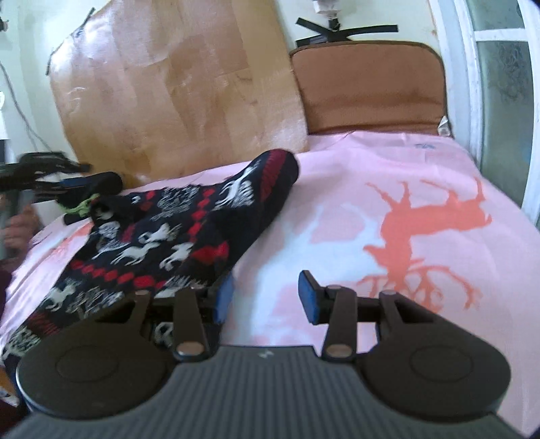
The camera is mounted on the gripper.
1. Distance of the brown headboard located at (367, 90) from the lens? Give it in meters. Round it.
about 0.50 meters
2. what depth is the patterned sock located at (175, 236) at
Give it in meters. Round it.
about 0.31 meters
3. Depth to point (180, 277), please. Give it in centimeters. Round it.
about 22 centimeters
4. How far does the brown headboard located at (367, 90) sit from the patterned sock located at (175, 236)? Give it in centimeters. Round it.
about 52 centimeters
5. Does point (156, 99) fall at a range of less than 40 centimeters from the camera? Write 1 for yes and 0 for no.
0
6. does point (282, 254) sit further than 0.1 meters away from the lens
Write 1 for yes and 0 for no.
1
